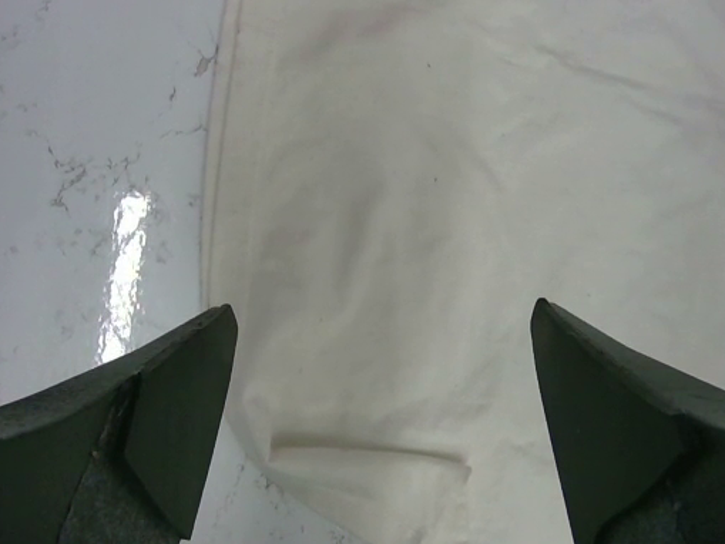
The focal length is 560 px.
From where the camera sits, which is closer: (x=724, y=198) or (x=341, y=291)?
(x=341, y=291)

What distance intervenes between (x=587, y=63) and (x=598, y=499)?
1.034 feet

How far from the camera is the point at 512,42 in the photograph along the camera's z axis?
32.9 cm

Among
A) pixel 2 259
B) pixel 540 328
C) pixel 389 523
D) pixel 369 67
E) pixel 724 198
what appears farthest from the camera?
pixel 724 198

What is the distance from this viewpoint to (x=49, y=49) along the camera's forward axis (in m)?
0.27

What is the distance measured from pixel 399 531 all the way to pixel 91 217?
0.25 m

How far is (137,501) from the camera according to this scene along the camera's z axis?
9.5 centimetres

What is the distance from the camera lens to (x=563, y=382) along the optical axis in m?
0.12

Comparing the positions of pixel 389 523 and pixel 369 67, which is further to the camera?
pixel 389 523

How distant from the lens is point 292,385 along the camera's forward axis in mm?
317

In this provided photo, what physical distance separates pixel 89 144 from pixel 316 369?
16.7 cm

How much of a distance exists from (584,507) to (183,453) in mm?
81

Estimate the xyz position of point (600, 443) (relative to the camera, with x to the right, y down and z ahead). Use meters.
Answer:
(0.044, 0.031, 0.101)

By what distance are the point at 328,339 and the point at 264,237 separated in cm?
6.8

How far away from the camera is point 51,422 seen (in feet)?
0.25

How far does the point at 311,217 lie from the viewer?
31.0cm

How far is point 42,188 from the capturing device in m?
0.28

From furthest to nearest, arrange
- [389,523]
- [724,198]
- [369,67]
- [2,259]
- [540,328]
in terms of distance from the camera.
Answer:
[724,198] > [389,523] > [369,67] > [2,259] > [540,328]

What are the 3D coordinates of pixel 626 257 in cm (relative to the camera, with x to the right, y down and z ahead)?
(17.8, -1.0, 36.8)

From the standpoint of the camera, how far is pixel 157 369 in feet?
0.33

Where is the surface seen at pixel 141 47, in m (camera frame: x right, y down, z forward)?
(-0.111, -0.113, 0.278)

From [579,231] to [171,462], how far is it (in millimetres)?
310

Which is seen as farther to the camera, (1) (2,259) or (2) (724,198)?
(2) (724,198)
